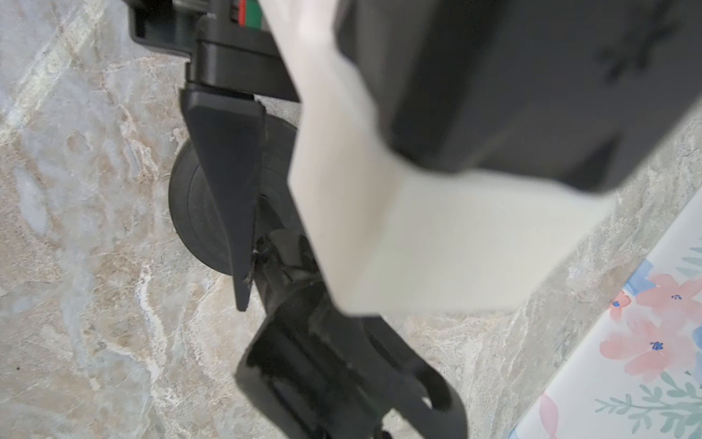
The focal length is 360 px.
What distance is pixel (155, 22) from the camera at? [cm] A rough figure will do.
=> approximately 10 centimetres
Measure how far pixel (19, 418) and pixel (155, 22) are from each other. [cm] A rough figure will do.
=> approximately 31 centimetres
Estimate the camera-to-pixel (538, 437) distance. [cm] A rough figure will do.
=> approximately 51 centimetres
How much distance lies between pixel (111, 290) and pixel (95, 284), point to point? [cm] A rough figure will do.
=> approximately 1 centimetre
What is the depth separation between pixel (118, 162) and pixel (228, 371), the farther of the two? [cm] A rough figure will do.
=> approximately 7 centimetres
